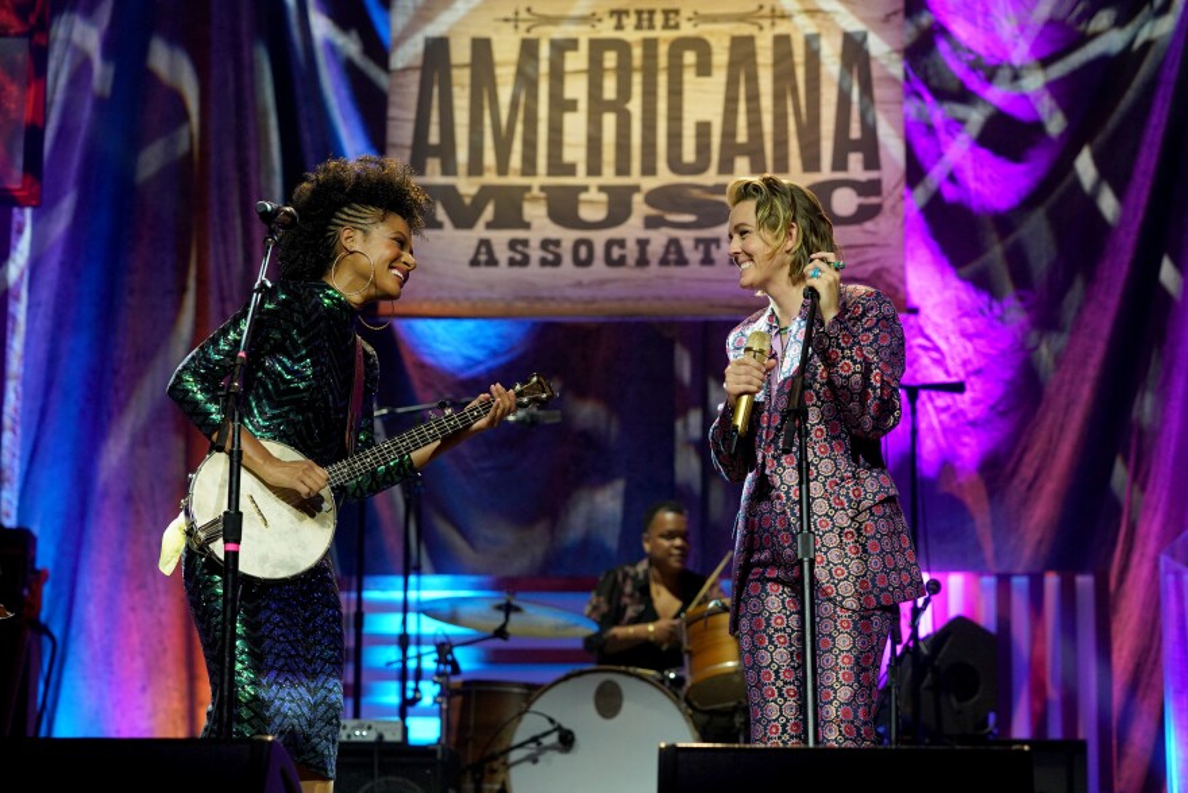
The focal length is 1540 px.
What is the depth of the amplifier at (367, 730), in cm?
703.9
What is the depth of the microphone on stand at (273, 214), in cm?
443.0
